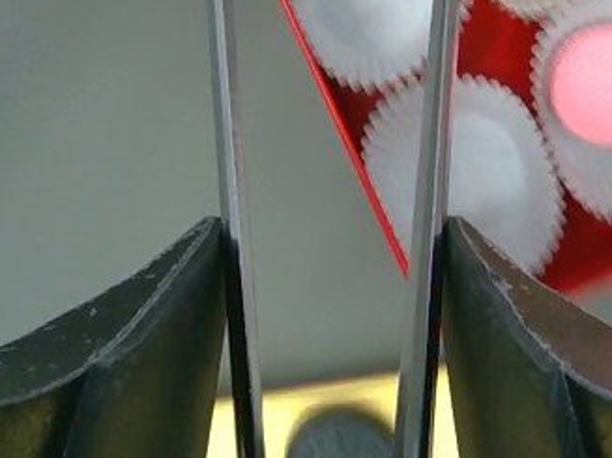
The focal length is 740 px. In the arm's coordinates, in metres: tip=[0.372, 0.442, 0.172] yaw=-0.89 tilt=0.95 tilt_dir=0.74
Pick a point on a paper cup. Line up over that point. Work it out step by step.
Paper cup: pixel (504, 191)
Where the gripper would land: (366, 211)
Error right in the image ≈ 0.052 m
Error up in the image ≈ 0.008 m
Image right, in the arm's axes = (cos(yaw), sin(yaw)) = (cos(-0.89), sin(-0.89)) = (0.629, -0.777)
Image up, in the arm's axes = (-sin(yaw), cos(yaw)) = (0.777, 0.629)
Move = error right · image right + error up · image up = 0.052 · (0.629, -0.777) + 0.008 · (0.777, 0.629) = (0.039, -0.035) m
Target = tip + move = (0.372, 0.442) + (0.039, -0.035) = (0.411, 0.407) m
Distance to move = √(0.039² + (-0.035)²) = 0.052 m
Lined up before moving (within 0.02 m)? 0.052 ≥ 0.02, so no
